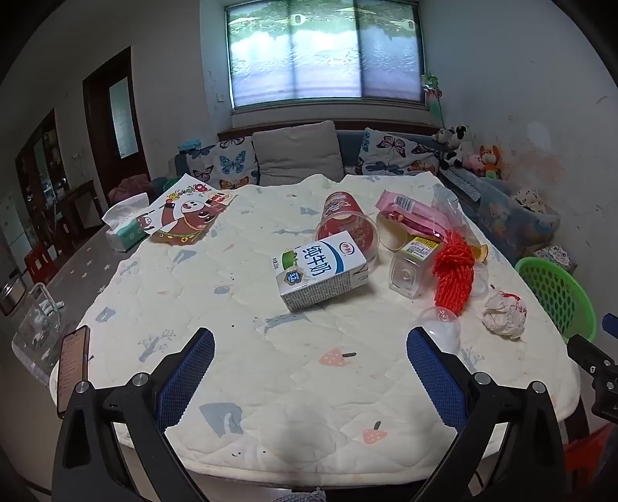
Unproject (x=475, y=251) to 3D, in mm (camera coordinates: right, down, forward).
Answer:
(277, -19, 324)

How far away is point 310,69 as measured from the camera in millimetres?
1831

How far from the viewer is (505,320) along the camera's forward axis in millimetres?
202

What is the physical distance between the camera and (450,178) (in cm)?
137.1

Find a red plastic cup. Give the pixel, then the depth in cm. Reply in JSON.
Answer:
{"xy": [345, 225], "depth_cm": 30.7}

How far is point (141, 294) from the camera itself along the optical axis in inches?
12.93

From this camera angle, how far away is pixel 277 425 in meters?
0.17

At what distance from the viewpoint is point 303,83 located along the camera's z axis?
75.91 inches

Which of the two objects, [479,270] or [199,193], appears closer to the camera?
[479,270]

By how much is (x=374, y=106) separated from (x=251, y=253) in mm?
2288

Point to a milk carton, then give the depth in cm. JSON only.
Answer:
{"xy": [321, 272], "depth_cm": 27.1}

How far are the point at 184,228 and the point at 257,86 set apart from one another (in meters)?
2.31

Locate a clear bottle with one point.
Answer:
(410,268)

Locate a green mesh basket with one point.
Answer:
(556, 294)

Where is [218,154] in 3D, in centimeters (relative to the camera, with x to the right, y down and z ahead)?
(-66.3, -79.7, 154.1)

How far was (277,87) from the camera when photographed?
6.447 ft

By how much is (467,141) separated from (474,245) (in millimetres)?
1508

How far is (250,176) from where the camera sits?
1608mm

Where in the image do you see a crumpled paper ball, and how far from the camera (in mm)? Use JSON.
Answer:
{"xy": [504, 315], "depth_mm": 206}

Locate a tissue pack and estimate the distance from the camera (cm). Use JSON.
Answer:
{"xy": [124, 226], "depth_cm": 45.7}

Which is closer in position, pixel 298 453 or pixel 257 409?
pixel 298 453

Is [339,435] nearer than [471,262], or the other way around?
[339,435]

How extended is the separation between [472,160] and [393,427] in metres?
1.68
